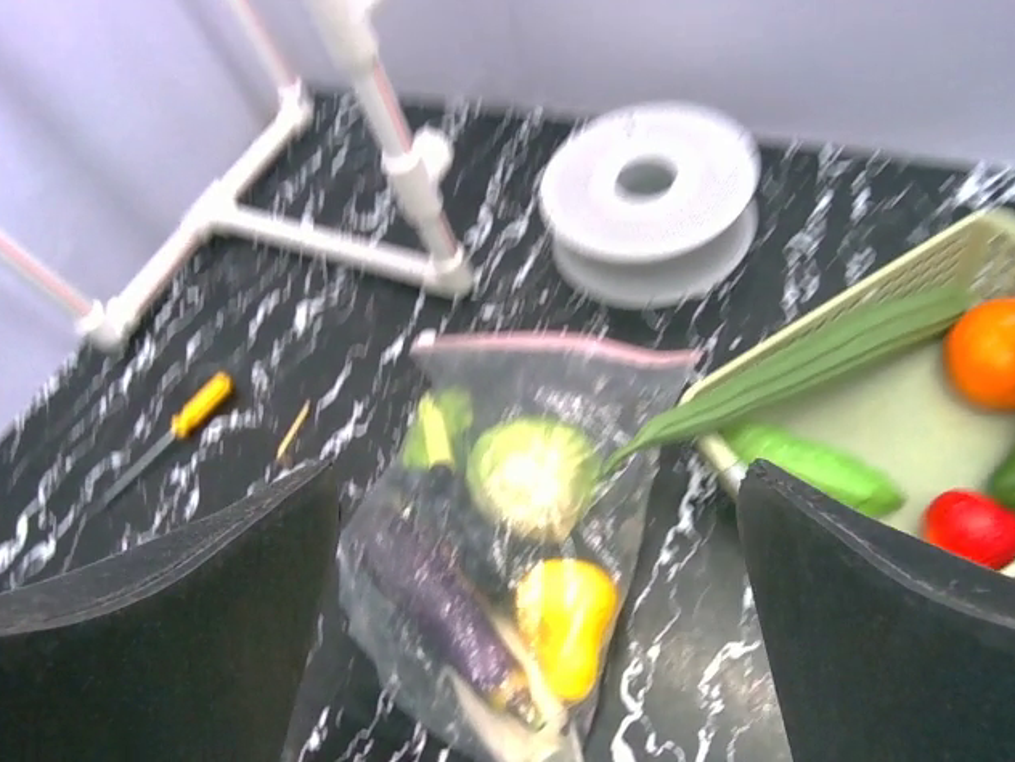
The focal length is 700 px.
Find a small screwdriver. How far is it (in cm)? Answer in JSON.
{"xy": [196, 409], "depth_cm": 68.0}
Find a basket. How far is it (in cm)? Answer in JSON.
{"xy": [991, 254], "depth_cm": 52.8}
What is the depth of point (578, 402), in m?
0.534
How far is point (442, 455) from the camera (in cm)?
56.9
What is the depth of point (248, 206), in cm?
86.0
